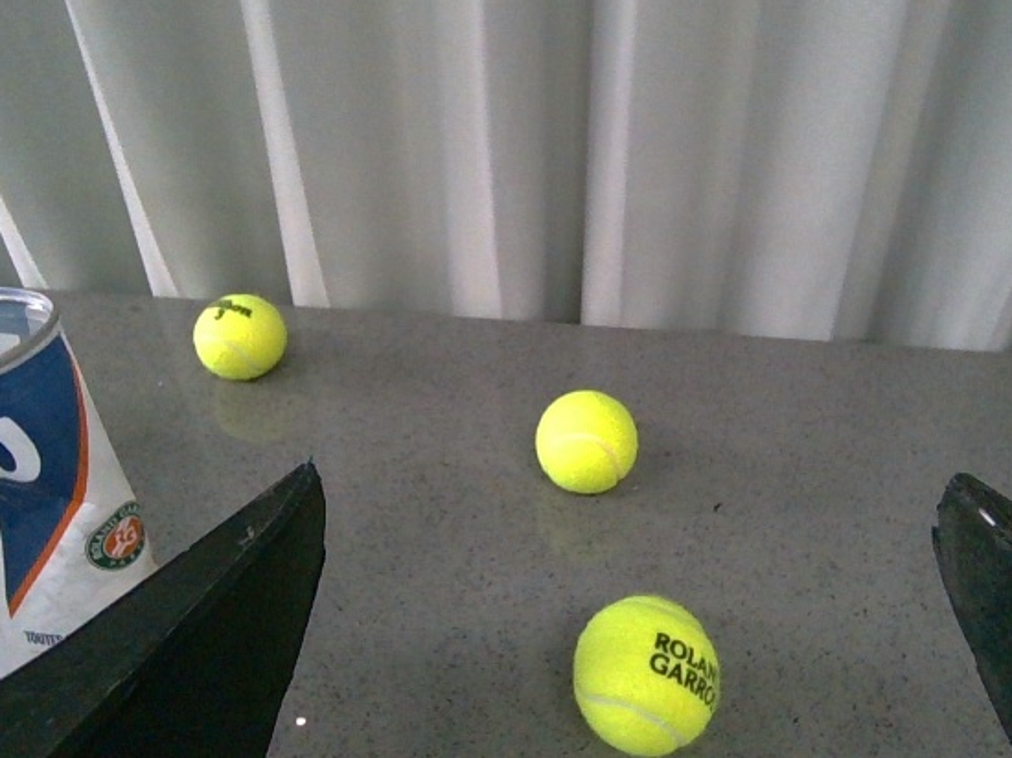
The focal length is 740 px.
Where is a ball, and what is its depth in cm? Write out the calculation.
Position in the image: (644, 672)
Edges: (573, 676), (720, 676)
Size in the image = 720 - 573 = 147 px
Actual size ~ 6.6 cm
Depth = focal length * actual size / size in the image = 740 * 6.6 / 147 = 33.2 cm
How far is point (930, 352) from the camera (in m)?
0.664
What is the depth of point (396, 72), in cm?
59.8
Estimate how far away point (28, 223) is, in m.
0.686
